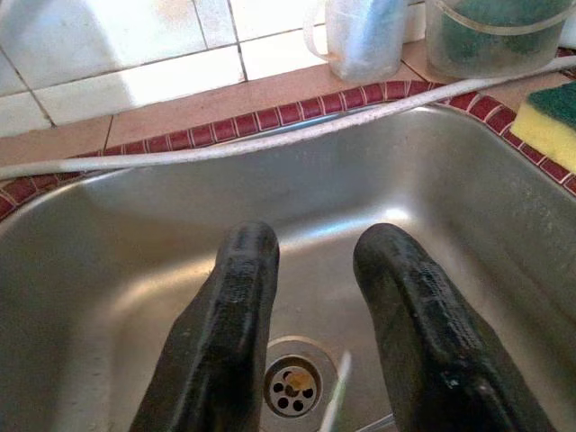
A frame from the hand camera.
Is the spot at (515, 88) in excess of 14 cm from the lens?
(A) Yes
(B) No
-> A
What distance separates the spot at (443, 285) from the camera?
(A) 6.9 cm
(B) 4.5 cm
-> A
Estimate how far the spot at (132, 344) lies from the spot at (430, 283) in the physical scene.
(A) 17.7 cm
(B) 34.6 cm
-> B
How far is it from the spot at (443, 285) over to the spot at (533, 323)?
(A) 26.3 cm
(B) 40.0 cm
-> A
The spot at (430, 283) — depth?
(A) 7.0 cm
(B) 2.4 cm
(C) 4.1 cm
-> A
